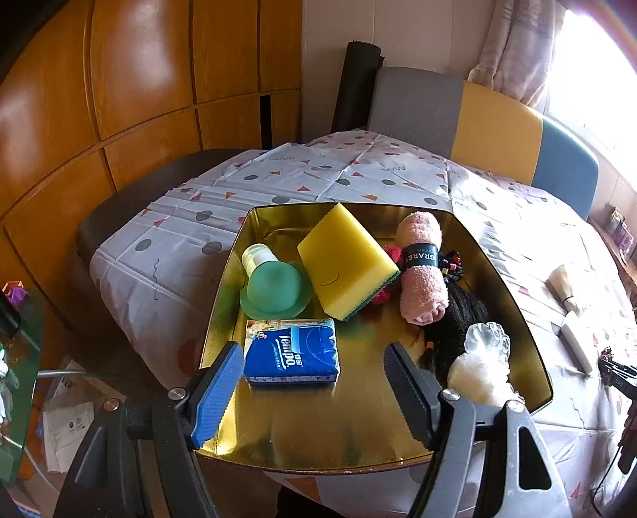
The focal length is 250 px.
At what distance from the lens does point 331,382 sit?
18.6 centimetres

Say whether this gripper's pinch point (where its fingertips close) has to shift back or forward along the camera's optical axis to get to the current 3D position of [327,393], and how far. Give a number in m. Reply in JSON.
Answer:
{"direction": "forward", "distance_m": 0.055}

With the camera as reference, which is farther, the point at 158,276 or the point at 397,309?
the point at 158,276

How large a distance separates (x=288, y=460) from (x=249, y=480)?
63.2cm

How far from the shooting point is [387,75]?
0.76 metres

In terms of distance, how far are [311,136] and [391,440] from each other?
1.55 m

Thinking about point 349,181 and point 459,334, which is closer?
point 459,334

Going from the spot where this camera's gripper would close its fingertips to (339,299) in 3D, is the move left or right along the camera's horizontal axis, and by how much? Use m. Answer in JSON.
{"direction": "right", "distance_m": 0.022}

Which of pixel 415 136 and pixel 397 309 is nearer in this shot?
pixel 397 309

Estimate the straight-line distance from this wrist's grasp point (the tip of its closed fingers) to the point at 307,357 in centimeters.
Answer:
5.3

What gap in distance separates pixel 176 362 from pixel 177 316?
0.180 feet

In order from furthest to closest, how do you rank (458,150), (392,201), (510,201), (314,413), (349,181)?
(458,150), (510,201), (349,181), (392,201), (314,413)

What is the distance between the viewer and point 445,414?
0.201 ft

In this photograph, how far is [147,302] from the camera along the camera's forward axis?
24.7 centimetres

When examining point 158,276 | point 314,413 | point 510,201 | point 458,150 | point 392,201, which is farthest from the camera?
point 458,150

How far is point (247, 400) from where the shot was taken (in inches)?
7.05

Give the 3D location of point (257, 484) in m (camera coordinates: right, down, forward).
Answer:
(-0.167, 0.617, 0.526)

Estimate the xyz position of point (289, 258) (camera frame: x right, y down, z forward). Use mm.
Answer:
(-29, -24, 299)

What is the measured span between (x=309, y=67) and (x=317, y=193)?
1.23 meters

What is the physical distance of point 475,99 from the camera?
0.62 metres

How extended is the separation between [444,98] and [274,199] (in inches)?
34.77

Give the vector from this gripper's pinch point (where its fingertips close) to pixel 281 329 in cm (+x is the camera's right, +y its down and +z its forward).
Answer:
(-2.6, 0.7, 6.5)

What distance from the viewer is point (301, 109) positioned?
4.000 ft

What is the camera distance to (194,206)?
403mm

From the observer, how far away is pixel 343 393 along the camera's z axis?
0.610 ft

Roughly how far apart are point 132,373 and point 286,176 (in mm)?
757

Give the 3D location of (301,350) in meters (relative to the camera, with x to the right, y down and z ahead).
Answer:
(-0.009, 0.055, 0.182)
